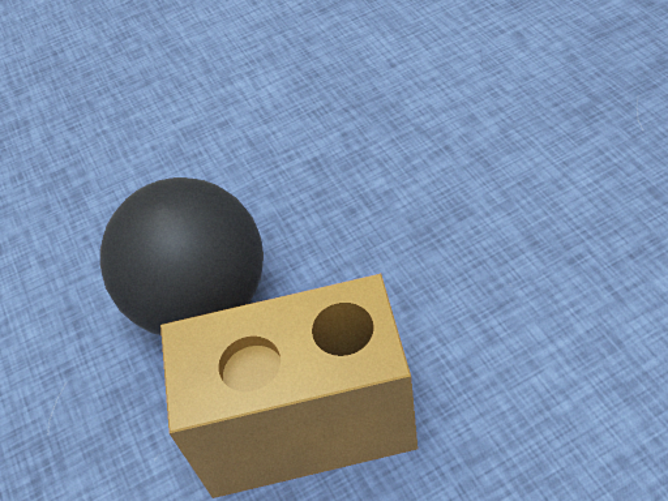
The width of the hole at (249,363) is 1.8 cm.
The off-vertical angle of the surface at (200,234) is 54°.
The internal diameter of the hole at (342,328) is 1.8 cm.
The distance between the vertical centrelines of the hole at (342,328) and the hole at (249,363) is 2.9 cm.
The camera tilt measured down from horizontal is 52°.
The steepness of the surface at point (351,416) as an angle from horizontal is 90°.
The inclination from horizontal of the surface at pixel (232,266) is 66°.
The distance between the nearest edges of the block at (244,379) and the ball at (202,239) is 1.3 cm.
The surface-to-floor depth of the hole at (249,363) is 0.6 cm.
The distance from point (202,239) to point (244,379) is 5.1 cm.
